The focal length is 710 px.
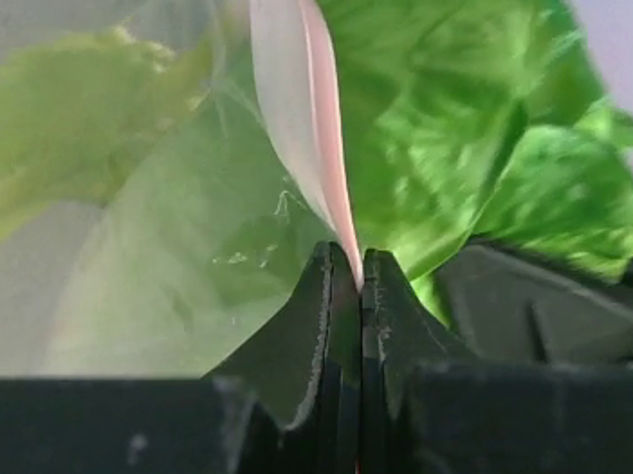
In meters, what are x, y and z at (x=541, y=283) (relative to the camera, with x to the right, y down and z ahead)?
(0.063, 0.013, 0.197)

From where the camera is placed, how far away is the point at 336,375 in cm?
8.1

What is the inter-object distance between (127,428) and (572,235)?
183mm

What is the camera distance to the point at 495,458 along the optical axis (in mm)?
32

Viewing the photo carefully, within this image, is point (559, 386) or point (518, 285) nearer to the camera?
point (559, 386)

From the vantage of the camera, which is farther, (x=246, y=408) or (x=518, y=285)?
(x=518, y=285)

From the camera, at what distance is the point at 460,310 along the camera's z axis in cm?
19.7

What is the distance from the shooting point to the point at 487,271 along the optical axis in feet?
0.636

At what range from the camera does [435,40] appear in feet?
0.552

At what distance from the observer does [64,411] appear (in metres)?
0.034

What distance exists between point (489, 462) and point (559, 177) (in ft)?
0.558

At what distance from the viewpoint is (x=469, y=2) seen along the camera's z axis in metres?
0.167

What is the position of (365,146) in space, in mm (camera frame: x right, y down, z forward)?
(12, -22, 167)

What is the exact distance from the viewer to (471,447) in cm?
3.2

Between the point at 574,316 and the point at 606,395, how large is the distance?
18.1 cm

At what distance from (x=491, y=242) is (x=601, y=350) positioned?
2.05 inches
